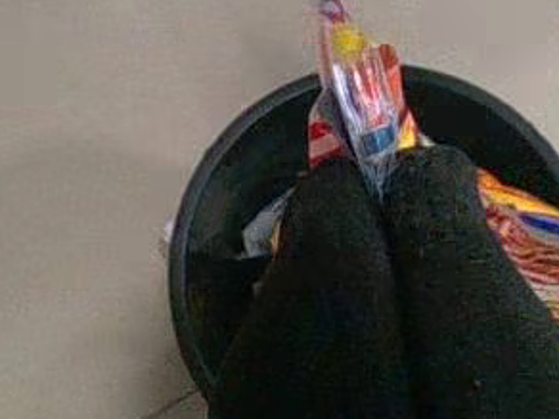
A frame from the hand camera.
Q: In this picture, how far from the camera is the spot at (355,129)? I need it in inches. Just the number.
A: 3.7
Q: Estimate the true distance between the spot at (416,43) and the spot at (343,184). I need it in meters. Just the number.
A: 0.635
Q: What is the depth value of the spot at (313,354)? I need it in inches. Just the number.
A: 2.5
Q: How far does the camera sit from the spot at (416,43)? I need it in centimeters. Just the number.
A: 69.0
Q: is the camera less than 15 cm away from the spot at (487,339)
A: yes
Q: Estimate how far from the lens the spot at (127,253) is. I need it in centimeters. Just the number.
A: 67.0
